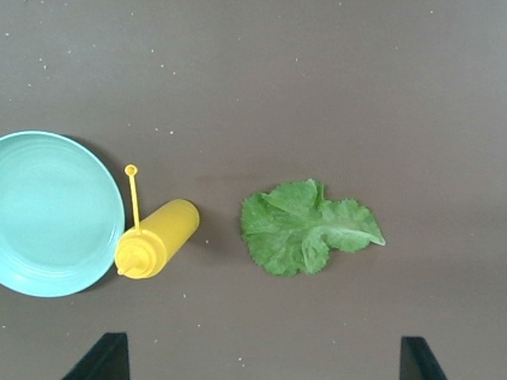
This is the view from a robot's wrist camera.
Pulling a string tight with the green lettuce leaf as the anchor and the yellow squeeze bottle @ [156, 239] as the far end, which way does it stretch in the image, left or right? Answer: left
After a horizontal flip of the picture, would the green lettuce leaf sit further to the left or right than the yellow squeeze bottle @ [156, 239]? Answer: left
